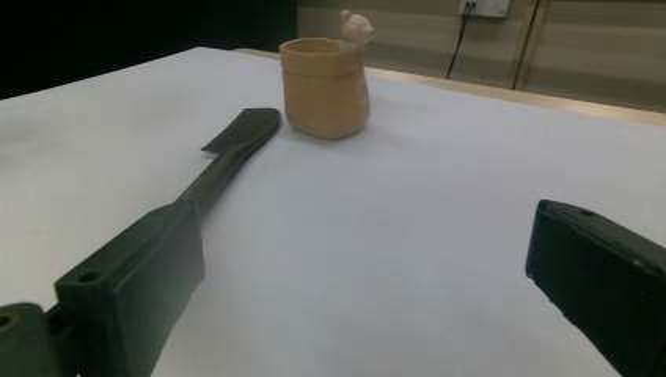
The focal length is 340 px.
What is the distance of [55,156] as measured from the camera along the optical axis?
1.033 ft

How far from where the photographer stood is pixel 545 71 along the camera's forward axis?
1270mm

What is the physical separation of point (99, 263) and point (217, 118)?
0.338 m

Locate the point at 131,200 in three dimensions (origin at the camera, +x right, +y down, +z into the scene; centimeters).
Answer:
(-15.1, 0.9, 25.5)

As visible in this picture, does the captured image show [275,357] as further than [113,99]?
No

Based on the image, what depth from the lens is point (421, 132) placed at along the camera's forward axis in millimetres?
331

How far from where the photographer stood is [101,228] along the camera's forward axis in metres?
0.230

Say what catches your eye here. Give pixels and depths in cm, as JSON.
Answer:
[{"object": "cup", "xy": [325, 88], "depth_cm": 29.6}, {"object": "comb", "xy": [228, 154], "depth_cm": 28.0}]

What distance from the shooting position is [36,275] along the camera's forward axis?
7.77 inches

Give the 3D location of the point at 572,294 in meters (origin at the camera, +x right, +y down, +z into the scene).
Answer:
(0.055, 0.024, 0.078)

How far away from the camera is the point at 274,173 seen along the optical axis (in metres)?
0.279

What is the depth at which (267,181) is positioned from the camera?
27.1cm

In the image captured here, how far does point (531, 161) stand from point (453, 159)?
2.50 inches

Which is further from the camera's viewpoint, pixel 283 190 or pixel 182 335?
pixel 283 190

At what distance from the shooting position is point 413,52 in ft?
4.923

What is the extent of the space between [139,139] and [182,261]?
1.022 feet

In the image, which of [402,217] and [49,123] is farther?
[49,123]

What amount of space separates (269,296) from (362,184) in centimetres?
11.5
